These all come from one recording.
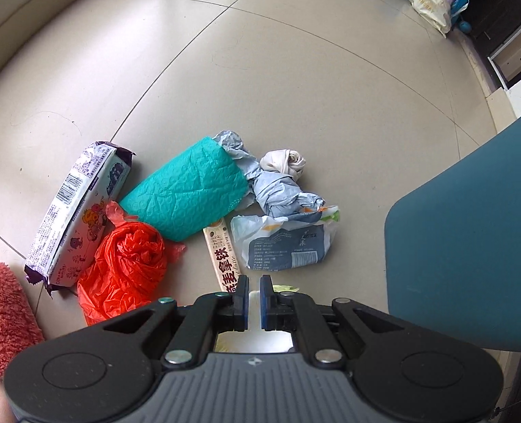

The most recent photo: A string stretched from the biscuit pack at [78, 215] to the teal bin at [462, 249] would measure 38 centimeters.
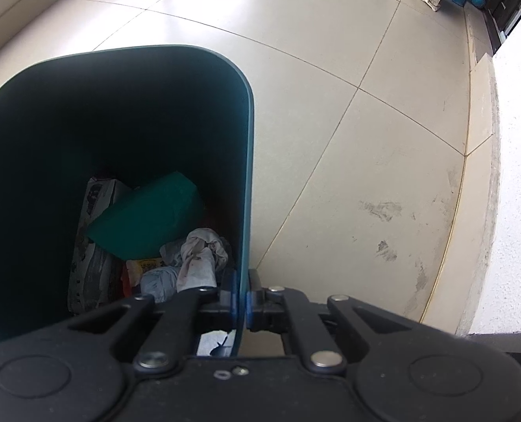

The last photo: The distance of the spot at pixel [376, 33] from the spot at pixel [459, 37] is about 42 centimeters.
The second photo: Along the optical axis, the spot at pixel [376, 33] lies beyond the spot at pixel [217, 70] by 50 centimeters.
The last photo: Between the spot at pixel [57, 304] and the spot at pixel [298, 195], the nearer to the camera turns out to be the spot at pixel [57, 304].
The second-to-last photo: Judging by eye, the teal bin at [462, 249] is 19 centimeters from the camera.
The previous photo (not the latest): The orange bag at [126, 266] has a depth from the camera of 21 centimeters.
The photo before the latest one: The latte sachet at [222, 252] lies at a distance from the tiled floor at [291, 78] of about 30 centimeters.
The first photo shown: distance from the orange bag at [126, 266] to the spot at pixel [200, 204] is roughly 10 centimeters
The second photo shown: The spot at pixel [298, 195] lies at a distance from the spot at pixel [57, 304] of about 37 centimeters.
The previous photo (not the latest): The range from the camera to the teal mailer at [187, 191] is 25 centimeters.
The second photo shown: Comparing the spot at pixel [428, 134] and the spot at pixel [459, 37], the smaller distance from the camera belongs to the spot at pixel [428, 134].
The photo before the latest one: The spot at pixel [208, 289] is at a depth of 26 centimeters.
